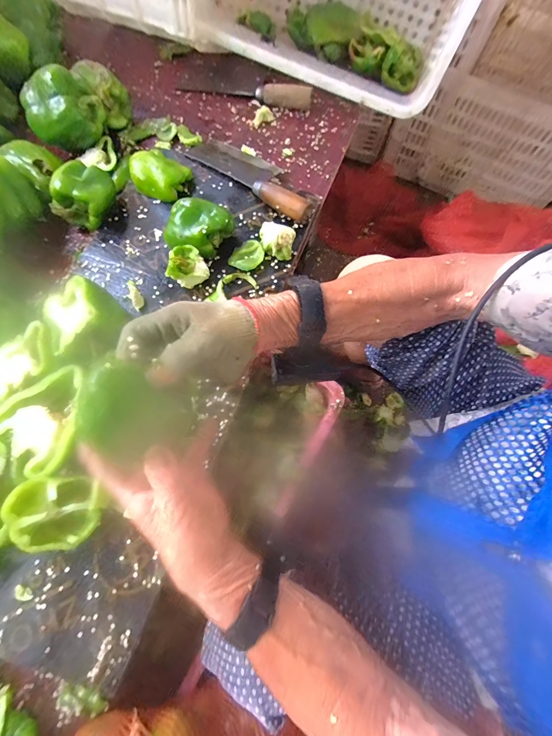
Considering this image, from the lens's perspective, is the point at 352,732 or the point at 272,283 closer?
the point at 352,732

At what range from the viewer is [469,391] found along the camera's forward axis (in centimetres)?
36.8

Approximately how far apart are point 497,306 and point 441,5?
2.673 ft

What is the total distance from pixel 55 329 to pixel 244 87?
576mm

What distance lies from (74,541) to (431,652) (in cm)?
37.6

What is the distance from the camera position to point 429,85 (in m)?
0.51

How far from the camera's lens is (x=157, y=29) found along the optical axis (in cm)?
54.5

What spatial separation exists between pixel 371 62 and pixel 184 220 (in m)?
0.60

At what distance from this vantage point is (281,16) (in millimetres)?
729

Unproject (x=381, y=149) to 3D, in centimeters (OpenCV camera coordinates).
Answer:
(32.6, -67.6, 93.9)

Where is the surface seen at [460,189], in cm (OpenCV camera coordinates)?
(58.8, -56.6, 96.5)

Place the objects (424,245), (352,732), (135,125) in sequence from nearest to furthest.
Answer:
(352,732) < (135,125) < (424,245)

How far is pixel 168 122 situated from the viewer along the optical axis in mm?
558

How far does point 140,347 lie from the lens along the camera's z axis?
236 millimetres

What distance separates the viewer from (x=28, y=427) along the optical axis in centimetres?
33.3

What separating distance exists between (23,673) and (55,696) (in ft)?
0.13

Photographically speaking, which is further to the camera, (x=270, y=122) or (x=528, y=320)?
(x=270, y=122)

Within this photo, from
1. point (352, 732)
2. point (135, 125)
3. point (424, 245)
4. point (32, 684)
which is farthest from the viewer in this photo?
point (424, 245)

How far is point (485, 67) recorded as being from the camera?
89.6 cm

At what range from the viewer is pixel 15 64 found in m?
0.51

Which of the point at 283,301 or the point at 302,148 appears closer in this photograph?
the point at 283,301

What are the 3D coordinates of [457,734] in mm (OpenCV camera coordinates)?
(127, 257, 212)

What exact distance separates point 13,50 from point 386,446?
1.00 m
